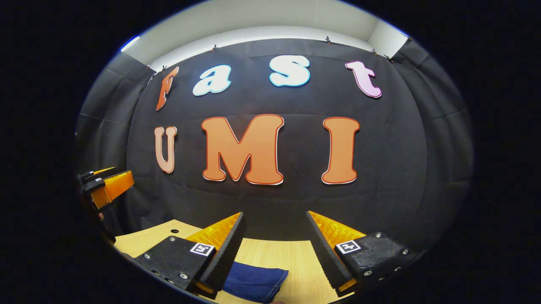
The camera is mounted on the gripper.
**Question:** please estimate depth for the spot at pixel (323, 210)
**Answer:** From where the picture was taken, the spot at pixel (323, 210) is about 0.524 m away.

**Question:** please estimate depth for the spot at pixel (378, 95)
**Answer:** From where the picture was taken, the spot at pixel (378, 95) is about 0.441 m away.

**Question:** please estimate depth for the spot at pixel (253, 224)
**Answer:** From where the picture was taken, the spot at pixel (253, 224) is about 0.580 m away.

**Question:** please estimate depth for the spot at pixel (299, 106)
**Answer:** From where the picture was taken, the spot at pixel (299, 106) is about 0.502 m away.

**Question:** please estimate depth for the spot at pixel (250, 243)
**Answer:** From where the picture was taken, the spot at pixel (250, 243) is about 0.582 m away.

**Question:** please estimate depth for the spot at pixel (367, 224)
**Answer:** From where the picture was taken, the spot at pixel (367, 224) is about 0.490 m away.

